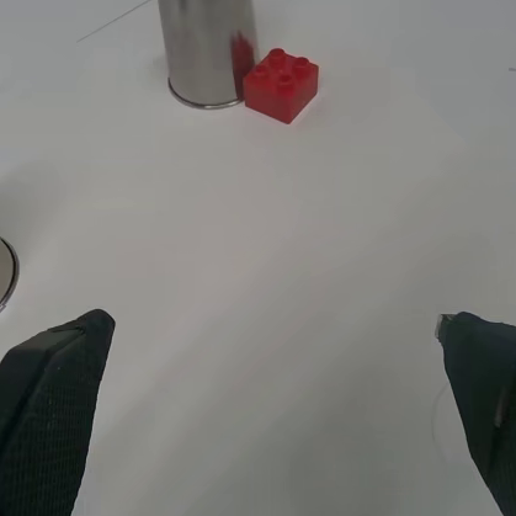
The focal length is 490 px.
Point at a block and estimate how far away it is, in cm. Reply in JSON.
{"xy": [281, 85], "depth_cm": 24.8}
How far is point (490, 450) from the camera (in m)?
0.08
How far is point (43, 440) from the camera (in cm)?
6.7
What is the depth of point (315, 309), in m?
0.20
